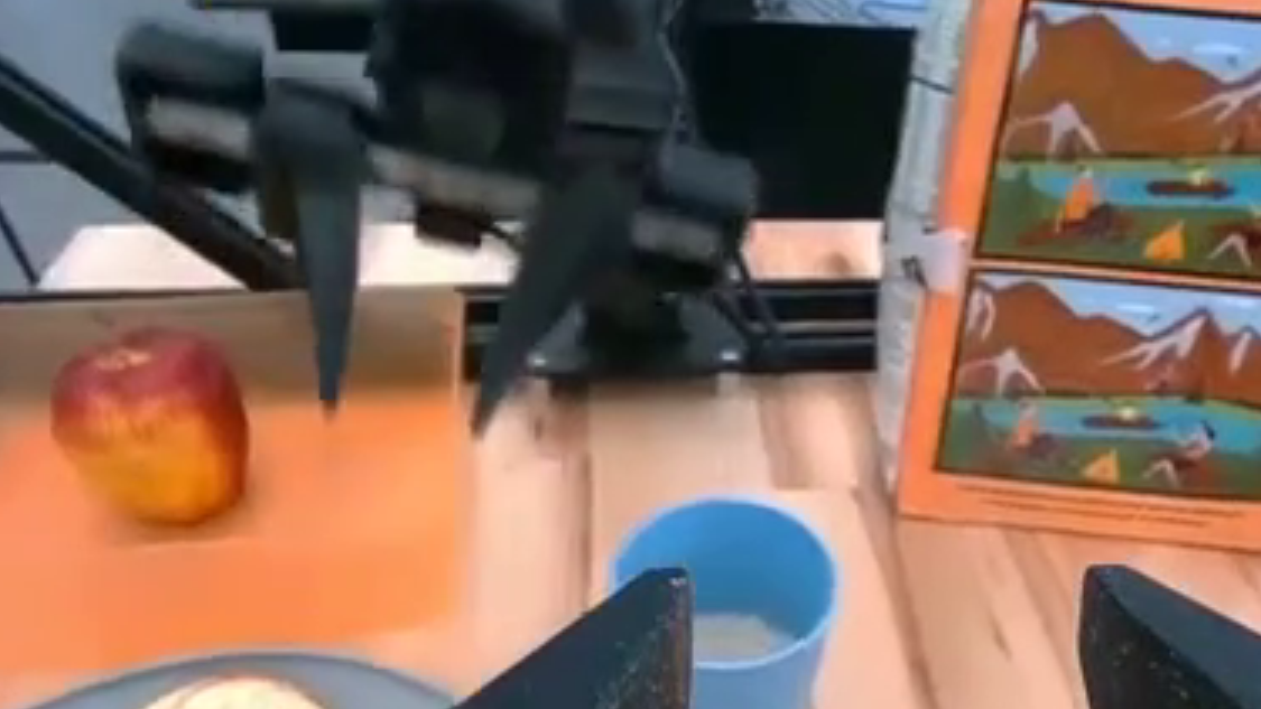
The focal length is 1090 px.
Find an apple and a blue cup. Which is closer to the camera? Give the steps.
Apple: at (149, 425), depth ≈ 47.0 cm
Blue cup: at (754, 559), depth ≈ 41.6 cm
Depths: 41.6 < 47.0
Closer: blue cup
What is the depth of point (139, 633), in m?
0.440
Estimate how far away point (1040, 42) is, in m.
0.406
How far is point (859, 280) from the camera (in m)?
0.693
